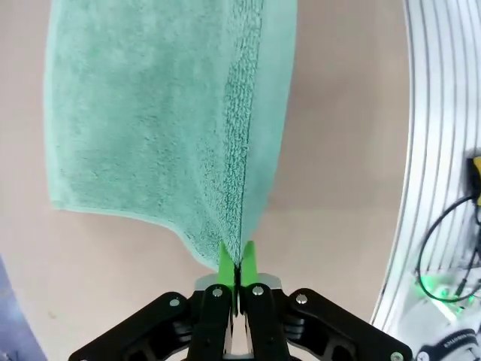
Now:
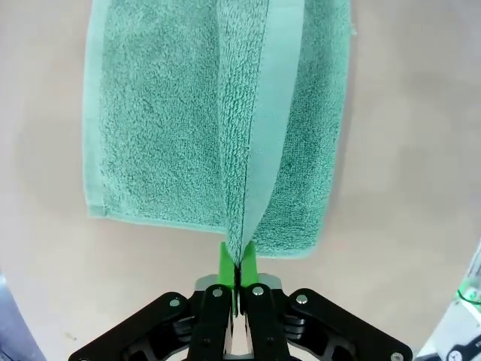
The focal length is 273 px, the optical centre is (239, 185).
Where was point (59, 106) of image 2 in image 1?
[32, 134]
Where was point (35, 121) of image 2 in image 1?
[19, 145]
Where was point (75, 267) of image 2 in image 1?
[48, 250]
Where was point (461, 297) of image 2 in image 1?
[429, 295]
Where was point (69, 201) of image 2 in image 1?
[41, 199]
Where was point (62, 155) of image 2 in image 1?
[35, 167]
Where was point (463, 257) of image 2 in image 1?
[375, 243]
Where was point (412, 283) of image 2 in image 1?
[315, 268]
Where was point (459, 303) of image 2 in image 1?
[428, 302]
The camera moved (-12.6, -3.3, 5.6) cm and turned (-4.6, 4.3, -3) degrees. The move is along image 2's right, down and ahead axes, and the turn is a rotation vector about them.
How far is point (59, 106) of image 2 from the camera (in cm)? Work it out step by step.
Same point in image 1: (32, 134)
Lens distortion: too large to triangulate
Estimated depth: about 19.1 cm
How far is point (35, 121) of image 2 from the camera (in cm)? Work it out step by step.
Same point in image 1: (19, 145)
Lens distortion: too large to triangulate
Estimated depth: about 19.5 cm
